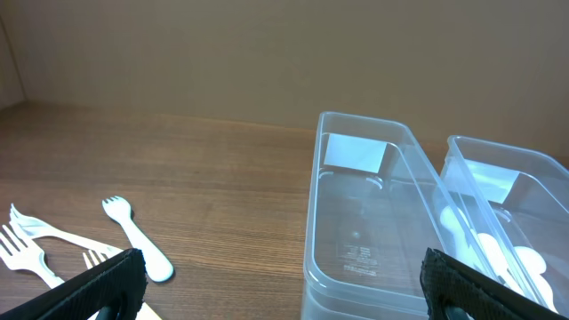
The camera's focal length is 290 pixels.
Is the statement 'the white handle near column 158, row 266 is to the right of the gripper, as the camera sees it' false or true?
Answer:
false
Which word, right or left, makes 'the white handle is not to the ___ of the gripper' false from the camera's view?
Answer:
left
